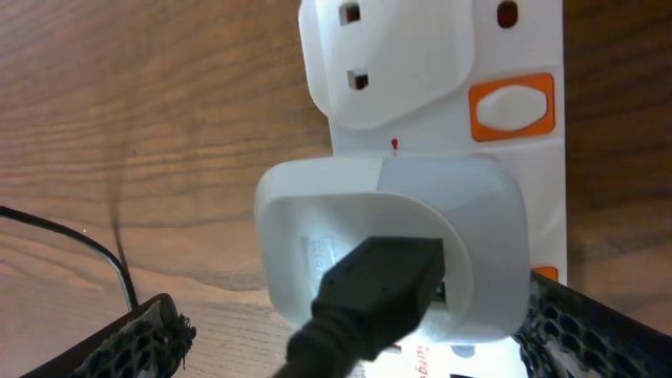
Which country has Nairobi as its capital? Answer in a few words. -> Kenya
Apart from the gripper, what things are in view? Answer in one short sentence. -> A white power strip with orange-framed switches, a white plug-in adapter and black cabling are on a wooden surface.
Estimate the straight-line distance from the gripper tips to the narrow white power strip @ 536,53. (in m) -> 0.087
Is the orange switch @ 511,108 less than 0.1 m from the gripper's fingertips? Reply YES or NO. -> YES
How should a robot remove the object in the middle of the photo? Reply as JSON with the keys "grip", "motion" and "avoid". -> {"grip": "hold the white casing firmly by its opposite sides", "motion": "switch off the power, then pull straight out of the socket", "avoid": "tugging on the cable or twisting the pins"}
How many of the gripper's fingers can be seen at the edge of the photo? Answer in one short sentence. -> Two of the gripper's fingers can be seen.
